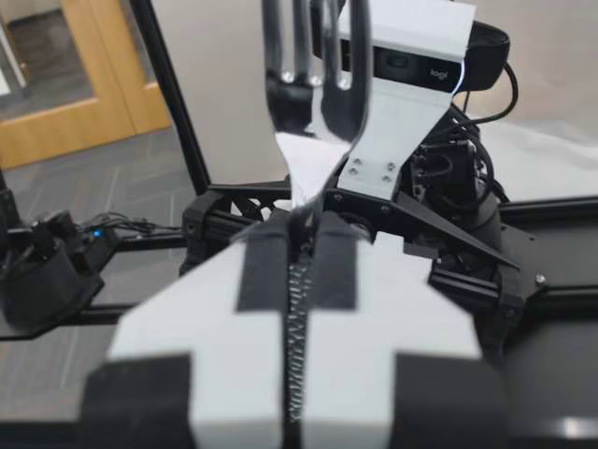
What's the depth to the surface at (562,236) in inches? Answer in JSON. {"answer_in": 27.2}
what depth is the surface at (573,407) at
I need it in inches. Answer in JSON. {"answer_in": 19.1}
farther from camera: the surface at (39,197) or the surface at (541,411)? Answer in JSON. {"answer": "surface at (39,197)"}
How far does the camera sit from the surface at (501,23) in inches? Answer in JSON. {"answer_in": 33.9}
What depth does the camera see the surface at (201,186) at in inches? Answer in JSON. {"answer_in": 32.4}
